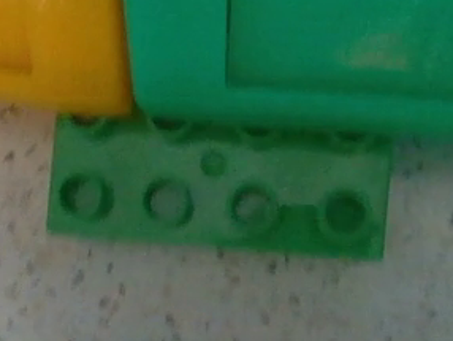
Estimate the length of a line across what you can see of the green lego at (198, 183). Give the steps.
Real span: about 6.2 cm
Edge pixels: (53, 172), (387, 199)
Apparent span = sqrt((387 - 53)^2 + (199 - 172)^2) = 335 px
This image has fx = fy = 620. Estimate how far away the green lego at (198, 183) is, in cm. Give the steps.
Distance = focal length * real span / apparent span = 620 * 6.2 / 335 = 11.5 cm
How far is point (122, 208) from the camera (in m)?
0.118
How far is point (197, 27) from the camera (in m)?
0.089
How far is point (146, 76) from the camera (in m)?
0.098
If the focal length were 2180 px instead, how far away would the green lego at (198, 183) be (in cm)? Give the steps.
Distance = focal length * real span / apparent span = 2180 * 6.2 / 335 = 40.3 cm
